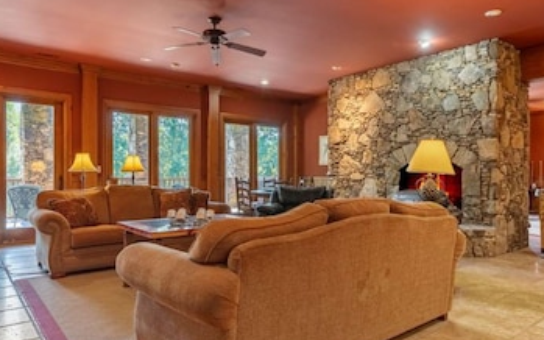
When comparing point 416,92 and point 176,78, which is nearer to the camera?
point 416,92

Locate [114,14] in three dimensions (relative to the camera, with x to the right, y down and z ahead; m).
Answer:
(-1.63, -1.60, 4.42)

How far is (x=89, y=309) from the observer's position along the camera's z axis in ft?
10.3

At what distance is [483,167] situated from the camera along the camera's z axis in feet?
17.0

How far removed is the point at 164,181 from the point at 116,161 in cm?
94

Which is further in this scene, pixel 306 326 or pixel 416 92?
pixel 416 92

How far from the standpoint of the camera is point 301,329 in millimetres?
1917

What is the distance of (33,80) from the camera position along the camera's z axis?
6.19 meters

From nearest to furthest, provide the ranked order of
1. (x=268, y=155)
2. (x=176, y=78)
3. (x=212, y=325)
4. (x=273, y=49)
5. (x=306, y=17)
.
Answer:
(x=212, y=325), (x=306, y=17), (x=273, y=49), (x=176, y=78), (x=268, y=155)

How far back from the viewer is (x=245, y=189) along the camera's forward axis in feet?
24.1

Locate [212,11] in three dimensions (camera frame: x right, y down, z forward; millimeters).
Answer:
(-592, -1589, 4279)

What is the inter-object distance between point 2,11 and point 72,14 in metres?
0.70

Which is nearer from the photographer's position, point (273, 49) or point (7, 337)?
point (7, 337)

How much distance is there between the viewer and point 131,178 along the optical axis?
716cm

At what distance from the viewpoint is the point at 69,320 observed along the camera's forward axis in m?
2.90

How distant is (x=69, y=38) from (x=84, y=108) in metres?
1.50

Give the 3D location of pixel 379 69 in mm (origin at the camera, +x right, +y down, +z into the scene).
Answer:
(1671, -1555, 6548)

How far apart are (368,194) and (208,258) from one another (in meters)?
5.38

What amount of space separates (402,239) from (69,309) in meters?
2.43

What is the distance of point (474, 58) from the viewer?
527cm

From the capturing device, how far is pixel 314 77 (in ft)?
23.7

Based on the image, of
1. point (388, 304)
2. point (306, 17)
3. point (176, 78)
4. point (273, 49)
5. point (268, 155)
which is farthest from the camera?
point (268, 155)

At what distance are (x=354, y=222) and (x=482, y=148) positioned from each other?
387 centimetres
